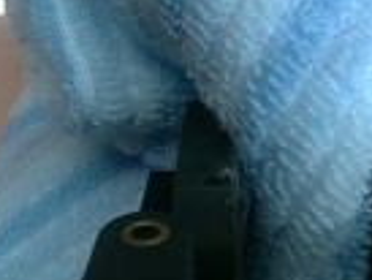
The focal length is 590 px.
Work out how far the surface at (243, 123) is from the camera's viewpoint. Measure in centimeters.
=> 8.5 cm
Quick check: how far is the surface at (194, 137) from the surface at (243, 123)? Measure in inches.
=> 0.3 in
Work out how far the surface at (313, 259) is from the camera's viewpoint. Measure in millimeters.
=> 81 mm
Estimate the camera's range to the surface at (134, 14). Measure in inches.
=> 3.8 in
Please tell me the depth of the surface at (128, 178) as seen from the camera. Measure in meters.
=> 0.126 m
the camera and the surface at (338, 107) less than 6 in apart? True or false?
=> True
